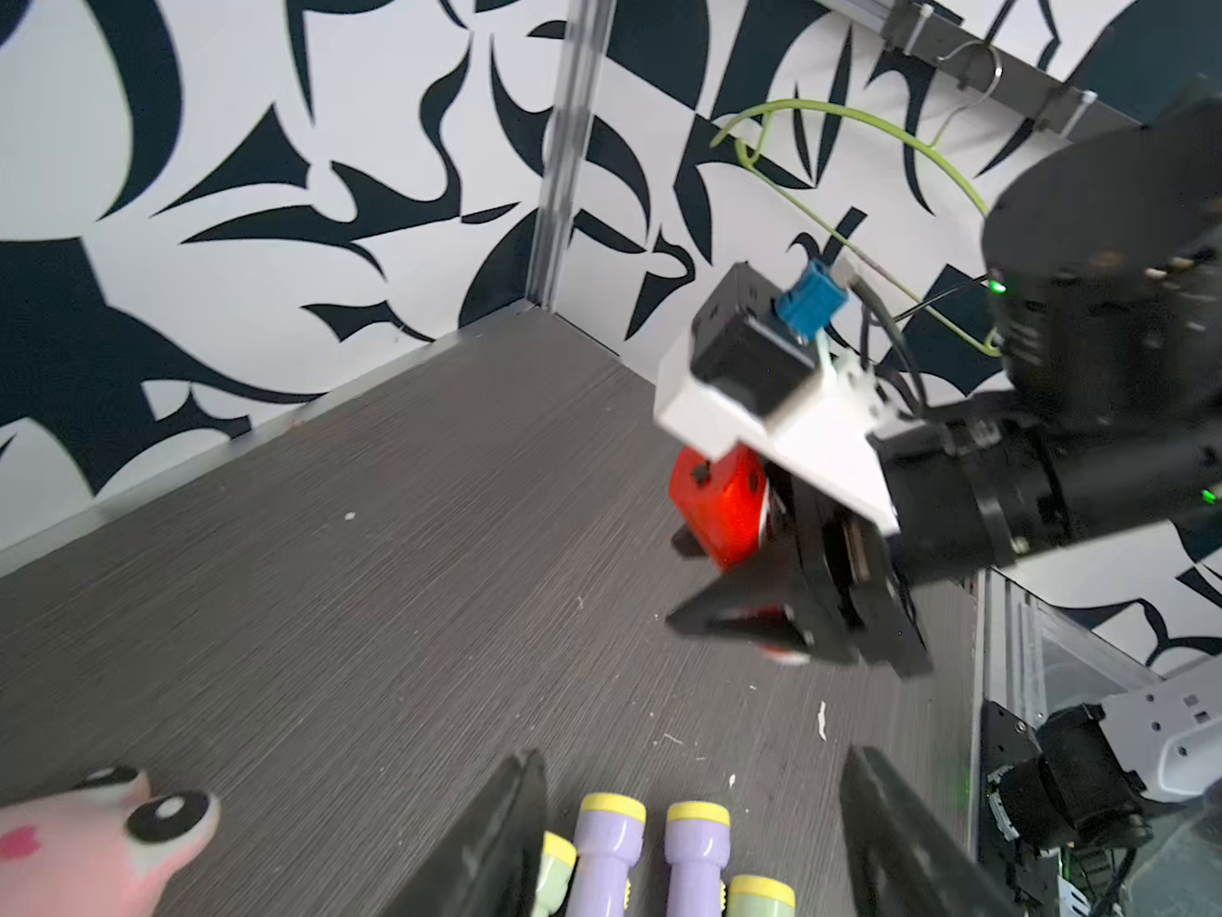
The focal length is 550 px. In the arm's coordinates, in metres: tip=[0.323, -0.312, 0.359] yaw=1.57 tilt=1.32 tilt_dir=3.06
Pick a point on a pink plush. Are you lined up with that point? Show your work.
Pink plush: at (68, 845)
Spot straight below the gripper: below the image
Gap right in the image: about -0.206 m
Gap up in the image: about 0.041 m
Image right, in the arm's axes = (cos(yaw), sin(yaw)) = (cos(1.57), sin(1.57)) = (0.001, 1.000)
Image up, in the arm's axes = (-sin(yaw), cos(yaw)) = (-1.000, 0.001)
Move = gap right * image right + gap up * image up = -0.206 * (0.001, 1.000) + 0.041 * (-1.000, 0.001) = (-0.041, -0.206) m
Goal = tip + move = (0.323, -0.312) + (-0.041, -0.206) = (0.282, -0.518) m
Length of the move = sqrt((-0.041)^2 + (-0.206)^2) = 0.210 m
Lined up (within 0.02 m)? 0.210 >= 0.02, so no
